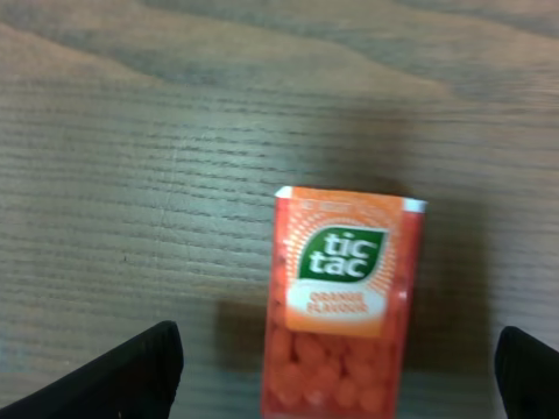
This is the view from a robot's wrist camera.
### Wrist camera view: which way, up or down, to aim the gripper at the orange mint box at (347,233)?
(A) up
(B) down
A

